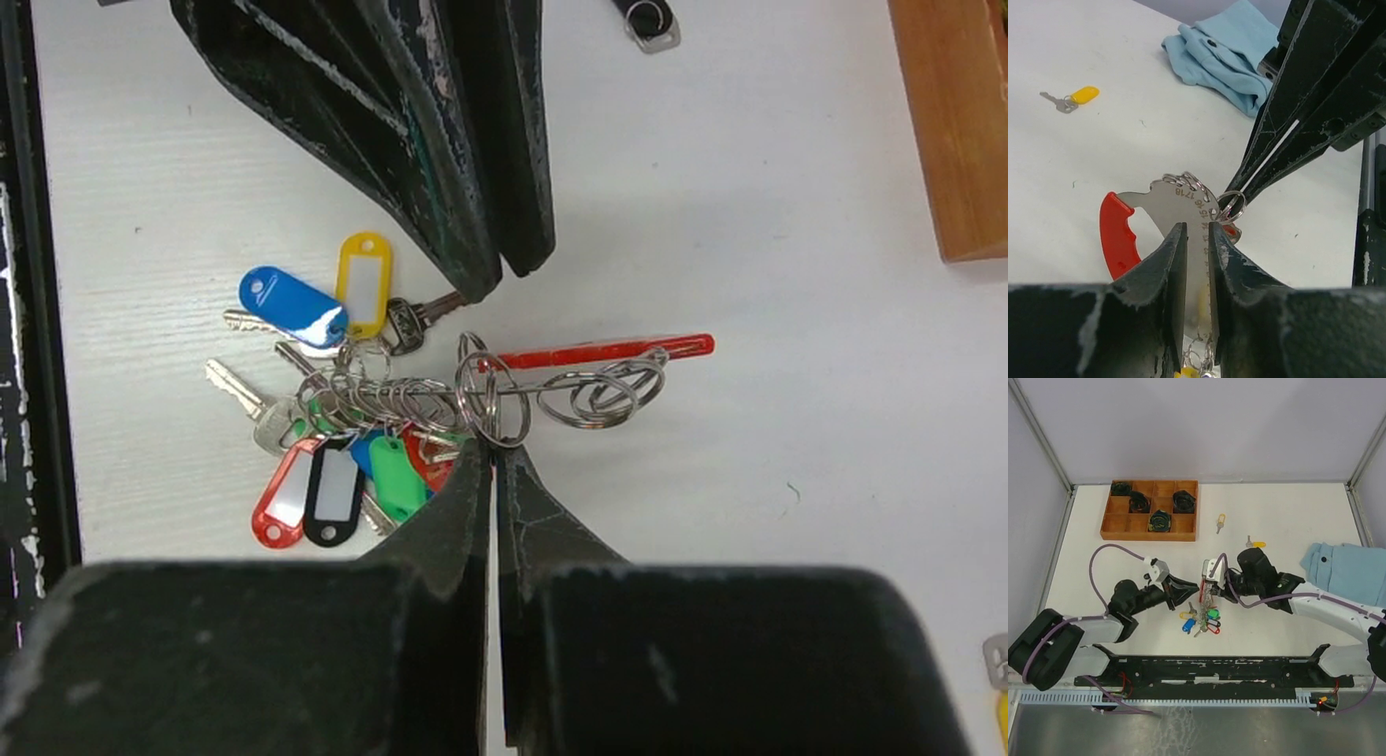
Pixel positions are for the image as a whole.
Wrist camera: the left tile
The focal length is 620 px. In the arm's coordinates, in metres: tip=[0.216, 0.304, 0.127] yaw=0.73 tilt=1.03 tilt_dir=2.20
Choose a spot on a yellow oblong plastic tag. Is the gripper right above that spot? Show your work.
Yellow oblong plastic tag: pixel (364, 283)
Where the gripper would land: (455, 454)
Offset right in the image ≈ -0.039 m
Offset up in the image ≈ 0.073 m
Image right, in the arm's axes = (cos(yaw), sin(yaw)) = (cos(0.73), sin(0.73)) = (0.745, 0.667)
Image up, in the arm's axes = (-sin(yaw), cos(yaw)) = (-0.667, 0.745)
Move = offset right * image right + offset up * image up = -0.039 * (0.745, 0.667) + 0.073 * (-0.667, 0.745) = (-0.078, 0.028) m
Goal = tip + move = (0.216, 0.304) + (-0.078, 0.028) = (0.138, 0.332) m
Distance to move = sqrt((-0.078)^2 + 0.028^2) = 0.083 m
Lined up (within 0.02 m)? 0.083 >= 0.02, so no
